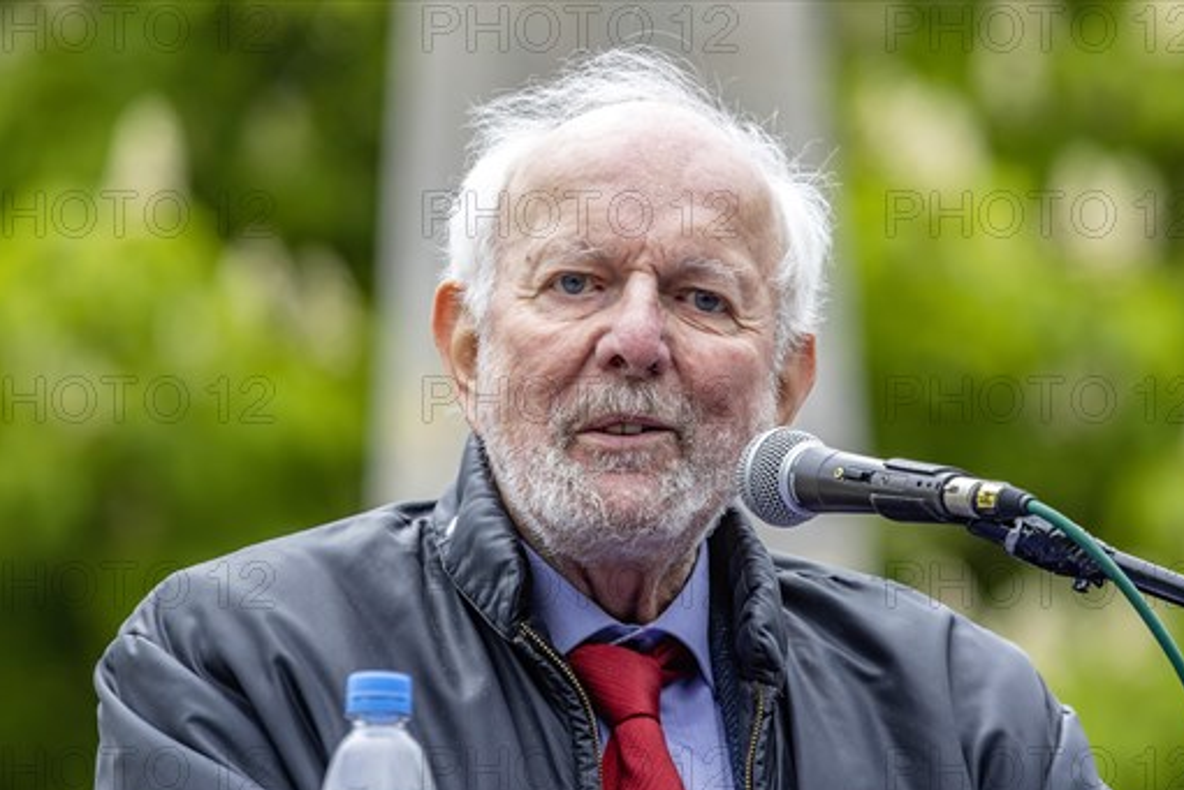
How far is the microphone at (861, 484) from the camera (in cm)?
759.8
